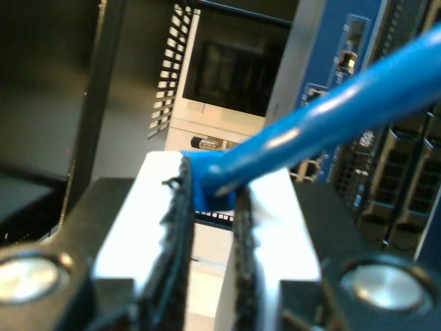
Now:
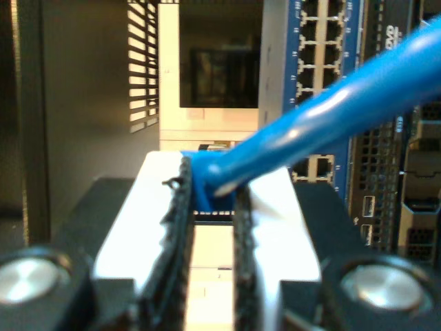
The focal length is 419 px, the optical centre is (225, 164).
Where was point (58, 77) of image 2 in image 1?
[112, 100]
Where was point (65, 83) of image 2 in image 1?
[115, 104]
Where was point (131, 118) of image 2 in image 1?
[151, 125]
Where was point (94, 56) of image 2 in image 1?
[138, 78]
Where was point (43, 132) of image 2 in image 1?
[95, 143]
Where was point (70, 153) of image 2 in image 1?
[107, 158]
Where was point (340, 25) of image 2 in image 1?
hidden
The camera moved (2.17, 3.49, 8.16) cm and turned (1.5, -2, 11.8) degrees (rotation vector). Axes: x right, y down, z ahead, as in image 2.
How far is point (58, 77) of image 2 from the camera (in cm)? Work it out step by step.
Match in image 1: (112, 100)
Lens distortion: small
Corrected for the turn = (112, 100) rotated by (-1.5, 2, -11.8) degrees = (118, 134)
Shift in x = 118 - 58 = 60 px
Pixels from centre = 118 - 225 = -107 px
Depth = (focal length × move right - pixels from centre × move ahead) / shift = (419 × 2.17 - (-107) × 8.16) / 60 = (909.23 - (-873.12)) / 60 = 1782.35 / 60 = 29.7 cm
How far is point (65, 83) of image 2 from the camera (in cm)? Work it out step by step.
Match in image 1: (115, 104)
Lens distortion: small
Corrected for the turn = (115, 104) rotated by (-1.5, 2, -11.8) degrees = (122, 138)
Shift in x = 122 - 65 = 57 px
Pixels from centre = 122 - 225 = -103 px
Depth = (focal length × move right - pixels from centre × move ahead) / shift = (419 × 2.17 - (-103) × 8.16) / 57 = (909.23 - (-840.48)) / 57 = 1749.71 / 57 = 30.7 cm
